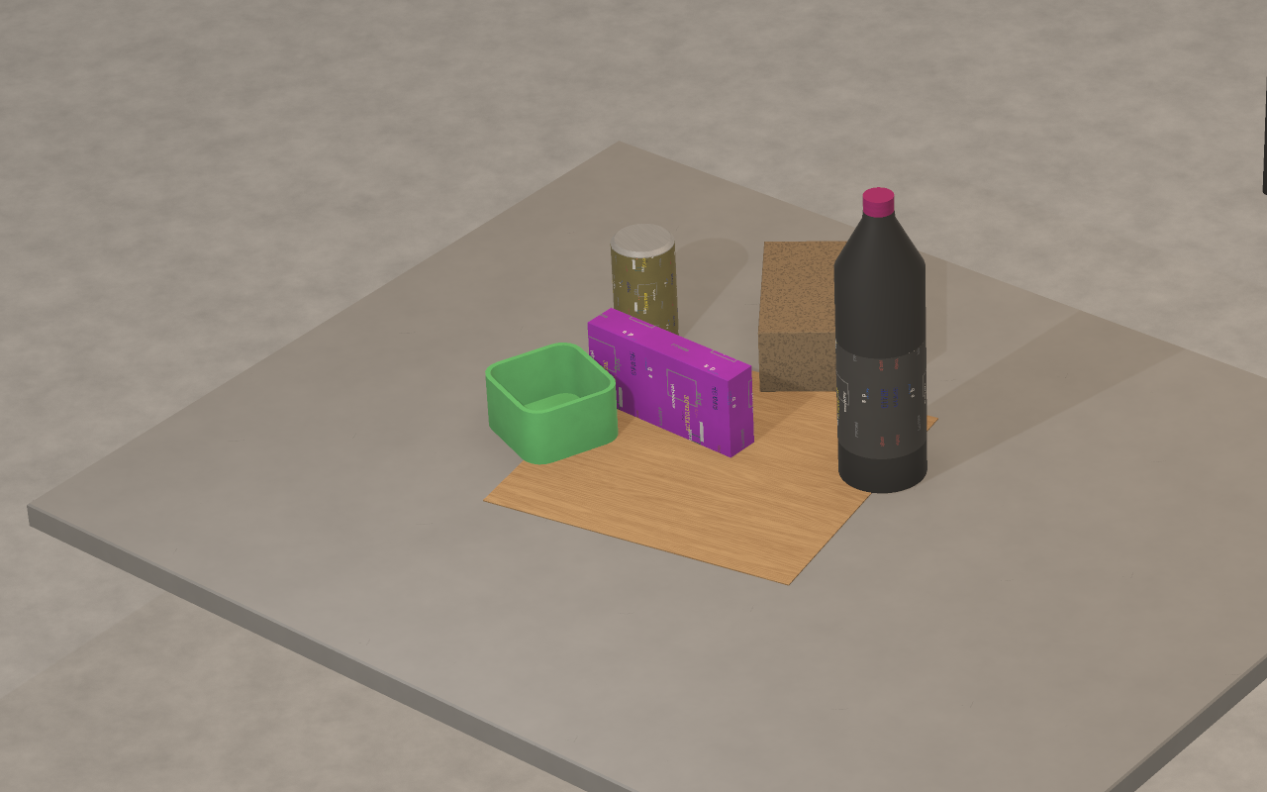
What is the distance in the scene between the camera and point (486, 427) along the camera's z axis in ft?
14.752

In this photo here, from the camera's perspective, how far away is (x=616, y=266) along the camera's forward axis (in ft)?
14.953

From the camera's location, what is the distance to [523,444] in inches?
174.34

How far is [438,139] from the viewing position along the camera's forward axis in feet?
21.333

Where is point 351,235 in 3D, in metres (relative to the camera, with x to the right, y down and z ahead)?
(-0.397, -0.227, 6.275)

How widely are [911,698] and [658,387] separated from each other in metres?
0.527

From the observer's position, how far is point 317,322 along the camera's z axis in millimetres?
6077

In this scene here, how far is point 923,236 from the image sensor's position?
6203 millimetres

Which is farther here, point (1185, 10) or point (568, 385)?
point (1185, 10)

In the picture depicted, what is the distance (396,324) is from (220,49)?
7.143ft

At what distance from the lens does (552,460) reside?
4.432m

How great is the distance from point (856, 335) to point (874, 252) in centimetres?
8.8

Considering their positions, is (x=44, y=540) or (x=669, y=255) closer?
(x=669, y=255)

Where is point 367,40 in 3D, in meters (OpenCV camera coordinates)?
(-0.405, -0.542, 6.777)

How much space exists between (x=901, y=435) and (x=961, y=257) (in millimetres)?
1845

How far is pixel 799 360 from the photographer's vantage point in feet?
14.779
